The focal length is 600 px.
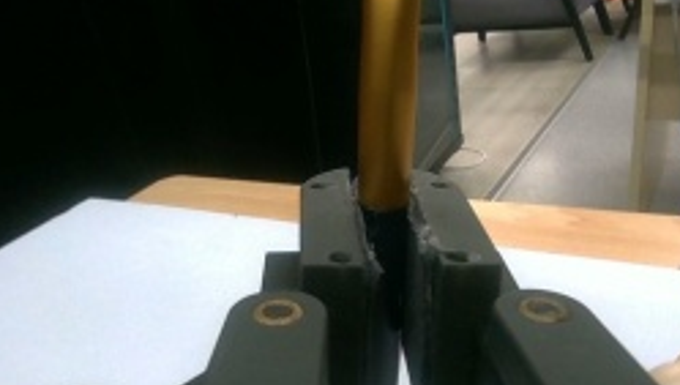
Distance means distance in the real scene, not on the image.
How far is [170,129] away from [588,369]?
1619mm

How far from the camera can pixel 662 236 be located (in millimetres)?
406

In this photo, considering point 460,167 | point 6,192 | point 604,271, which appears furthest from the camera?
point 460,167

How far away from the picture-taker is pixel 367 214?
101mm

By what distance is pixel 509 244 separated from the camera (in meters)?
0.43

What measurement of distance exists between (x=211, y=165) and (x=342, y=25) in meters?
0.55

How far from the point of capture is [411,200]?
0.335 ft

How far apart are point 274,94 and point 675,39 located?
35.94 inches

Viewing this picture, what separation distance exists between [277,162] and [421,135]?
571 millimetres

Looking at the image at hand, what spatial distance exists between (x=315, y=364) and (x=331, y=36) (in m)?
1.42

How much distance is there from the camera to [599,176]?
194.6 centimetres

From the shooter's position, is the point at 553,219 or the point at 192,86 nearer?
the point at 553,219

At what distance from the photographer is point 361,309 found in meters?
0.08

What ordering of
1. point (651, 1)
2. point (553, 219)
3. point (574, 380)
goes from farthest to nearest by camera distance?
point (651, 1), point (553, 219), point (574, 380)

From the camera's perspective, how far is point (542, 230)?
1.459 feet

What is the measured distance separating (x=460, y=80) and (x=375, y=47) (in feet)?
10.68

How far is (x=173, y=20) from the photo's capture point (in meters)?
1.46

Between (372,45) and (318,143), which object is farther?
(318,143)

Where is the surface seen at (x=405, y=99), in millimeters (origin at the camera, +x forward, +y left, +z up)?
(95, -10, 14)

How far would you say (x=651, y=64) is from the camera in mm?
1376

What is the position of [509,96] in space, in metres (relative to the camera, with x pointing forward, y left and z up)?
(2.828, -0.791, 0.443)

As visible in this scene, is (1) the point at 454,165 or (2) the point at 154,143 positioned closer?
(2) the point at 154,143

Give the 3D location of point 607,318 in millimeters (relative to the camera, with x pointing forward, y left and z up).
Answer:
(312, -142, -67)
